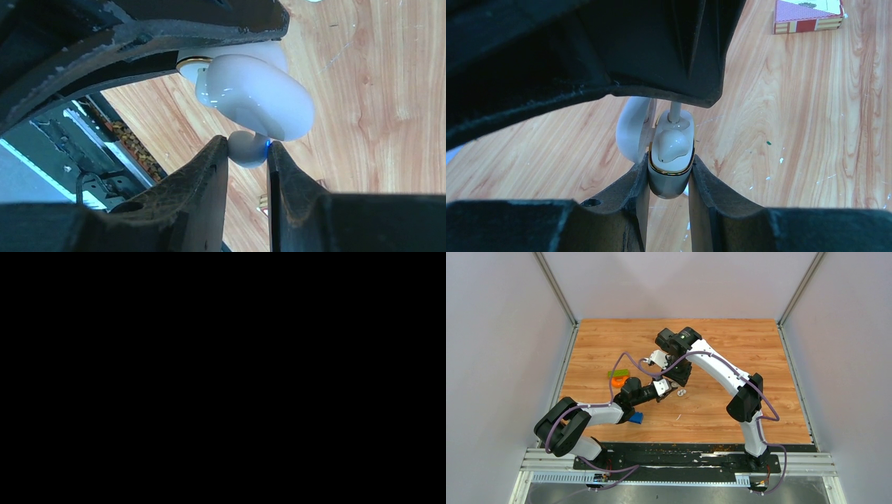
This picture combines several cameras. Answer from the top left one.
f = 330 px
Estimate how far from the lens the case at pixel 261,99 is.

Approx. 10.5 centimeters.

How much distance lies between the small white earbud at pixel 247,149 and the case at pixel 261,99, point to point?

Approx. 3.3 centimeters.

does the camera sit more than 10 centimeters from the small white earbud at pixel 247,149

Yes.

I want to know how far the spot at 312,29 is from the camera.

Approx. 27.9 centimeters.

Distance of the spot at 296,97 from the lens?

Approx. 11.2 centimeters.

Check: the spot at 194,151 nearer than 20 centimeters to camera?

No.

